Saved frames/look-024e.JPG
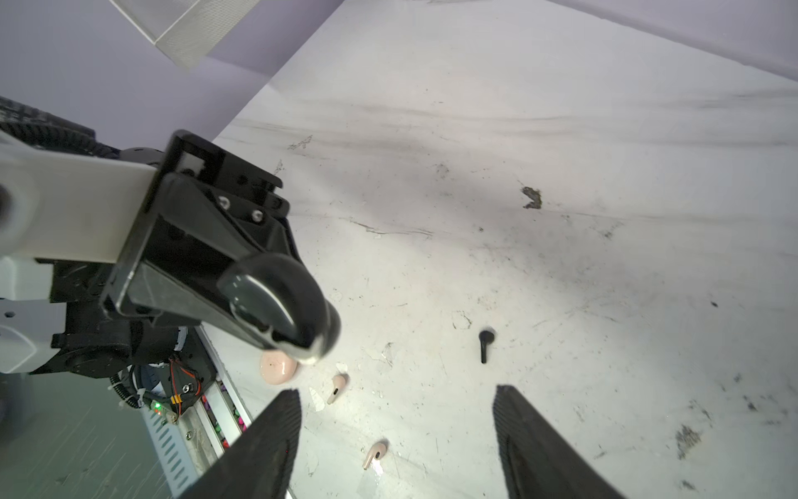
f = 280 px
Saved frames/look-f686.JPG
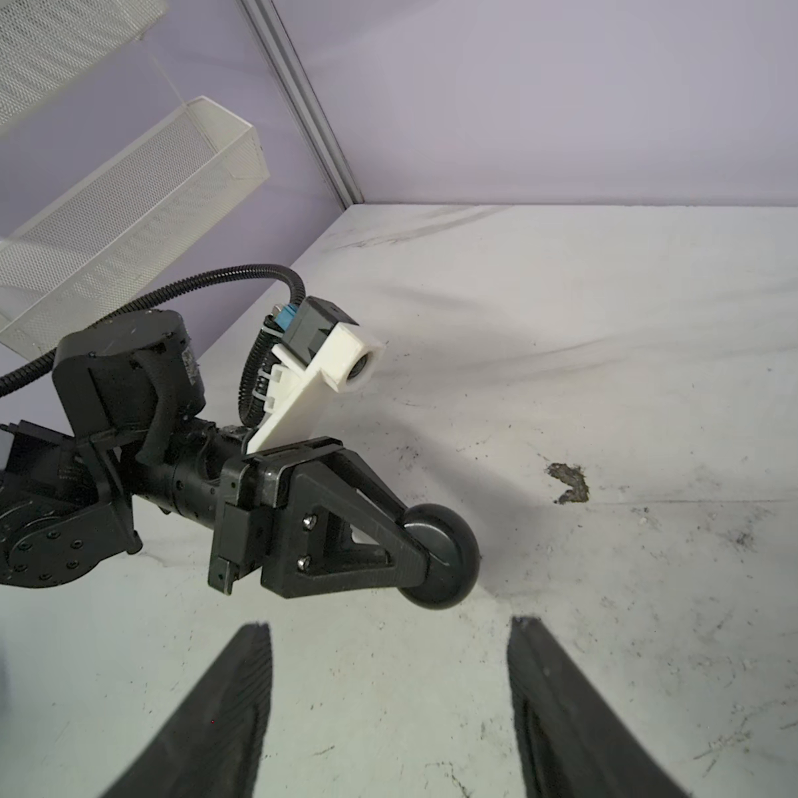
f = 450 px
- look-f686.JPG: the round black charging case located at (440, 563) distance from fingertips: 5 inches
